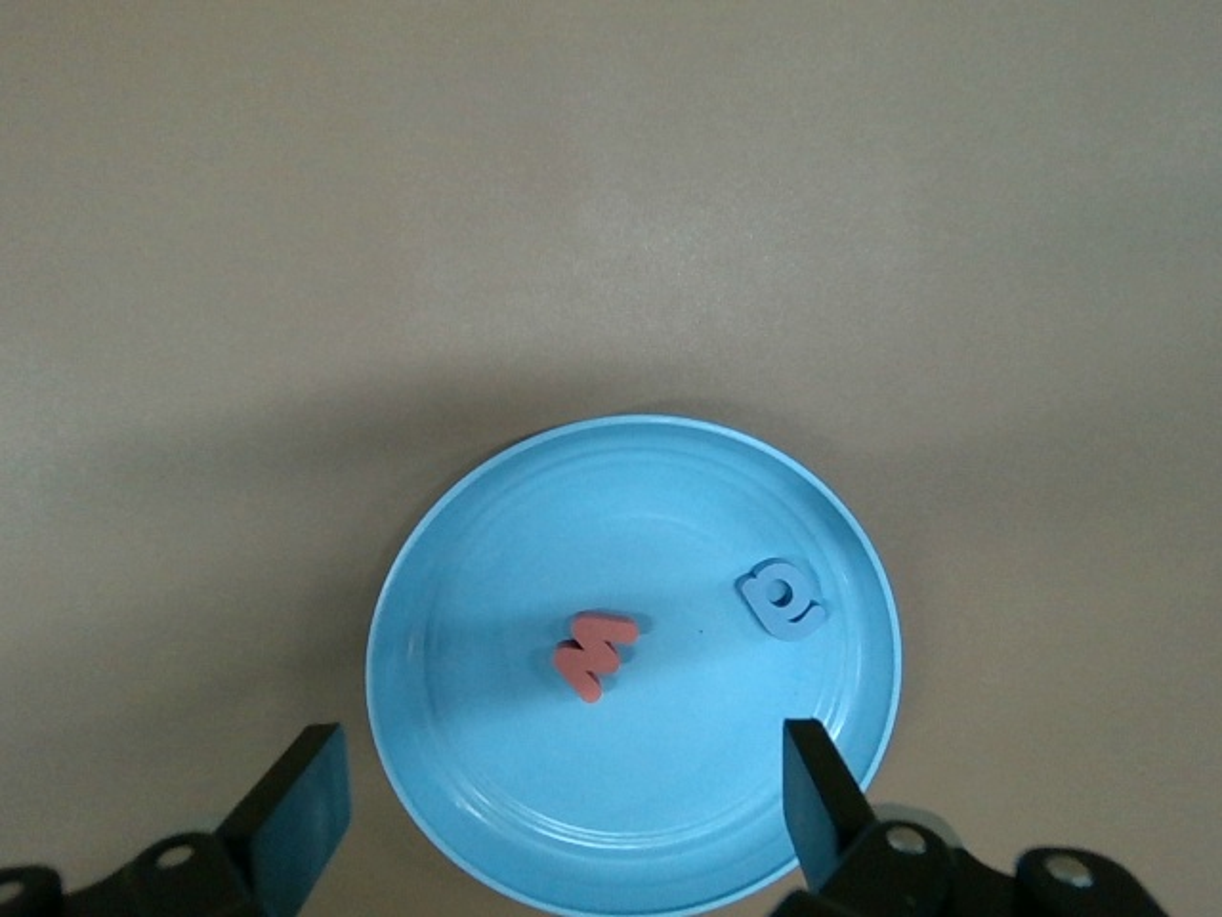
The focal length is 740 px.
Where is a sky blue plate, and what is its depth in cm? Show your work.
Pixel: (625, 803)
Edges: (367, 665), (900, 665)
Apparent span = 900 - 367 = 533 px
Actual span ≈ 19.5 cm
Depth = focal length × actual span / apparent span = 740 × 19.5 / 533 = 27.1 cm
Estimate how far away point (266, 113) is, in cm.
26.0
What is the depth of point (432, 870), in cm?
30.2
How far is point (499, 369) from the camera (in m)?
0.276
